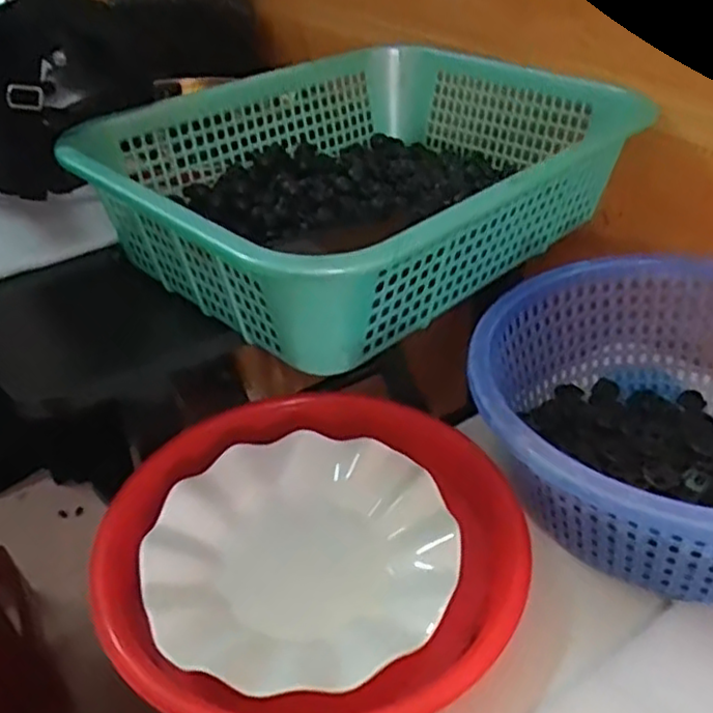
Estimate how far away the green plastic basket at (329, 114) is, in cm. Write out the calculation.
Endpoints: (124, 250), (658, 110)
Actual size ≈ 41.9 cm
Size in pixels = √((658 - 124)² + (250 - 110)²) = 552 px
Focal length ≈ 730 px
Depth = focal length × actual size / size in pixels = 730 × 41.9 / 552 = 55.4 cm
